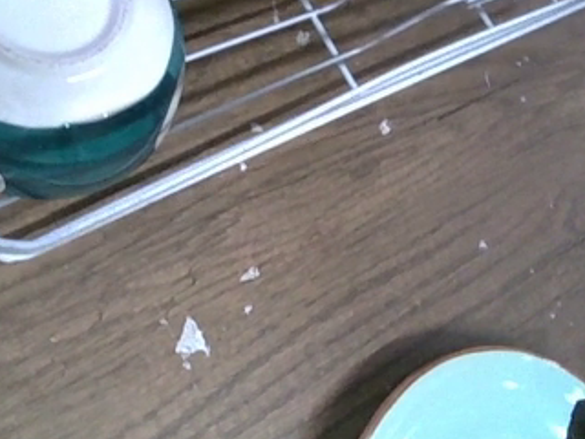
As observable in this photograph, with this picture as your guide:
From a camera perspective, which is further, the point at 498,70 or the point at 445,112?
the point at 498,70

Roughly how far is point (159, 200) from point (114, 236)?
28 millimetres

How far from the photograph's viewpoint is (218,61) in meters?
0.362

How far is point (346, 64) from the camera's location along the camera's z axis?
1.291 feet

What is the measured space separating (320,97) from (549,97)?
0.543 feet

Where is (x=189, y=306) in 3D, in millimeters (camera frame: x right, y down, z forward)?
(-47, 39, 324)

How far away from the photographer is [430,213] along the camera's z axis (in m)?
0.394

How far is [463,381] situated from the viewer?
35.3 cm

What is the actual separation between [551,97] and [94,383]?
0.327 meters

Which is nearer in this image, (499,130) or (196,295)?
(196,295)

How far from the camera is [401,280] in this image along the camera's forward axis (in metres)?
0.375

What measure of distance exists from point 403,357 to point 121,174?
170 mm

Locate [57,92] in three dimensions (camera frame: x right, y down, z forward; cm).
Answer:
(-8.2, -4.4, 24.5)

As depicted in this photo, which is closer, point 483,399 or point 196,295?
point 196,295

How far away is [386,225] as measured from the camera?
38.0 cm

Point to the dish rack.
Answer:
[313, 117]

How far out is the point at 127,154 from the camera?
0.271 m

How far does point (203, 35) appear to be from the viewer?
1.187 ft
